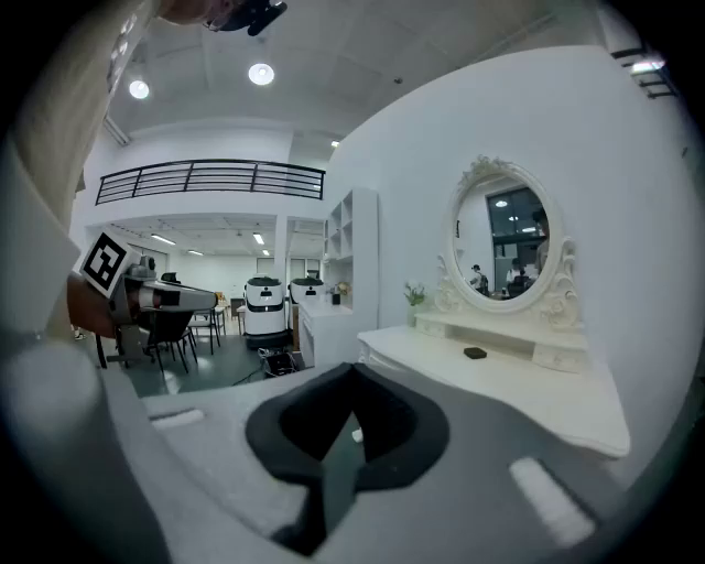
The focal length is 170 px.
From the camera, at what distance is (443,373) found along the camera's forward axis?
0.441m

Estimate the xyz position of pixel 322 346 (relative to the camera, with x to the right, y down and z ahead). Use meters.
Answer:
(-0.257, 0.549, 1.331)

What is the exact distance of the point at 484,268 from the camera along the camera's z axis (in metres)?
0.685

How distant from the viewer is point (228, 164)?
271.7cm

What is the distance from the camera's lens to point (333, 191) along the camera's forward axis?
2.920 meters

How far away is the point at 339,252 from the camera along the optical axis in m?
1.804

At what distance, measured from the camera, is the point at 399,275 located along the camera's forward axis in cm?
128.7

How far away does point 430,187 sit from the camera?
96.6 cm

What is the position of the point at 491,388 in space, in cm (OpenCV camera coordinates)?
(37.0, 28.6, 32.0)

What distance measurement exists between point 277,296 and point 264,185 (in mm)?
2471

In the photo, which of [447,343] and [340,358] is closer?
[447,343]

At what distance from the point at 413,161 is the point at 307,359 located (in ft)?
7.066

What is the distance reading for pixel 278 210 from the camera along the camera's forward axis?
317.0cm

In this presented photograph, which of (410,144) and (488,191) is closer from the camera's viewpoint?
(488,191)

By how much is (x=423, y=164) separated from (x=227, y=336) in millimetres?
3890

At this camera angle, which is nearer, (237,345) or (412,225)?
(412,225)

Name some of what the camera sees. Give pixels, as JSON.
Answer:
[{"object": "table", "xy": [497, 386]}]

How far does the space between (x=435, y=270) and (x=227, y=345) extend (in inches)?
123.52
